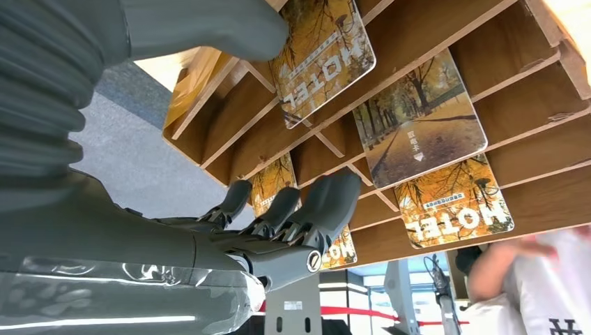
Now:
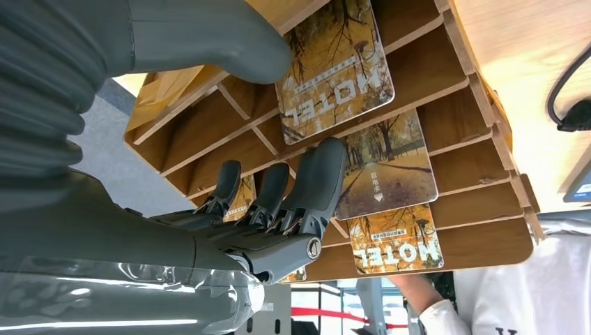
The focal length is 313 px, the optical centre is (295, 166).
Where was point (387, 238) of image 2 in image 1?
[442, 205]
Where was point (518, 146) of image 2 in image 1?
hidden
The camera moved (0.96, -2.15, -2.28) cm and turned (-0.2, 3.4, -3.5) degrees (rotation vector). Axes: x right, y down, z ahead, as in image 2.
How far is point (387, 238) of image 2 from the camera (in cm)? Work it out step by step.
Match in image 1: (442, 205)
Lens distortion: small
With the camera's turn undone = (442, 205) rotated by (0.2, -3.4, 3.5) degrees = (417, 211)
Parallax in x = 417 - 387 = 30 px
Pixels from centre = 417 - 295 = 122 px
Depth = (focal length * move right - pixels from centre * move ahead) / parallax = (313 * 0.96 - 122 * (-2.28)) / 30 = (300.48 - (-278.16)) / 30 = 578.64 / 30 = 19.3 cm
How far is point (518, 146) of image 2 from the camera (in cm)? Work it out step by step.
Match in image 1: hidden, so can't triangulate
Depth by eye ≈ 34.2 cm
